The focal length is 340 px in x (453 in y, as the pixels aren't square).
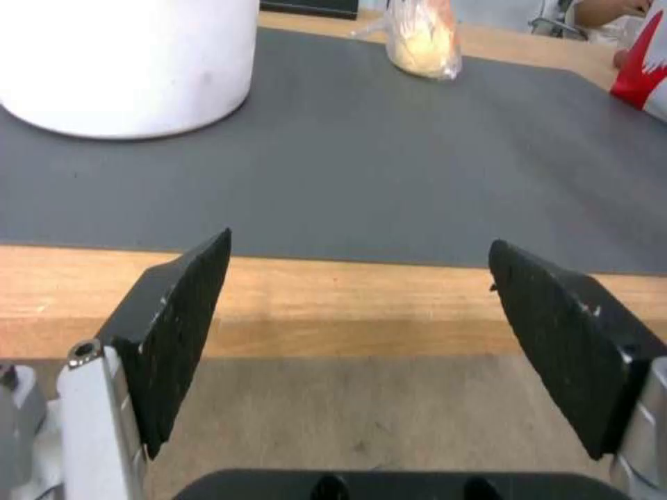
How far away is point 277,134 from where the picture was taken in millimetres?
269

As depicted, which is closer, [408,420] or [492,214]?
[492,214]

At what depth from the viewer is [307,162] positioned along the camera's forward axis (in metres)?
0.246

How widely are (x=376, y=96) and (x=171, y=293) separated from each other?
1.004 ft

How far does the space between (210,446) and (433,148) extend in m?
0.874

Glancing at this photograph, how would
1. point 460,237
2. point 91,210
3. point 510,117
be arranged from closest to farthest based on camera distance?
point 91,210 < point 460,237 < point 510,117

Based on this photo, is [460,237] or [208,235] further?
[460,237]

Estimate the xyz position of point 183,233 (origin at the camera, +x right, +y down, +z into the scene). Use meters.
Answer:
(-0.079, -0.008, 0.180)

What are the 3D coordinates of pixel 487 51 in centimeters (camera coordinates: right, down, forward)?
(26.7, -26.1, 58.1)

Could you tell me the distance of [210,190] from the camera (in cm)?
20.8

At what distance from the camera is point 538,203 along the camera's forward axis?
25.1 cm

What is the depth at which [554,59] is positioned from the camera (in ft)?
1.970

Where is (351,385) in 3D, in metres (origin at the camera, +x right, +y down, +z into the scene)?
(0.061, 0.311, 1.070)

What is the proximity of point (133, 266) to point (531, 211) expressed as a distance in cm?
25.3

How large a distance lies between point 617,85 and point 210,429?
1029 millimetres

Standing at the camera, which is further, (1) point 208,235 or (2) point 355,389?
(2) point 355,389

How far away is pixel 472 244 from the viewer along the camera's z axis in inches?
8.17

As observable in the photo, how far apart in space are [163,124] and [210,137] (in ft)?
0.106

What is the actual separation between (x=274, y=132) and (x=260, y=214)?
0.286 ft

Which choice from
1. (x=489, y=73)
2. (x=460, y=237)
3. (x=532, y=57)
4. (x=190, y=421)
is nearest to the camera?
(x=460, y=237)

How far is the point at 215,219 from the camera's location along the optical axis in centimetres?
19.1

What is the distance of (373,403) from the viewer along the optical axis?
1.036 metres

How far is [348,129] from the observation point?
0.292m
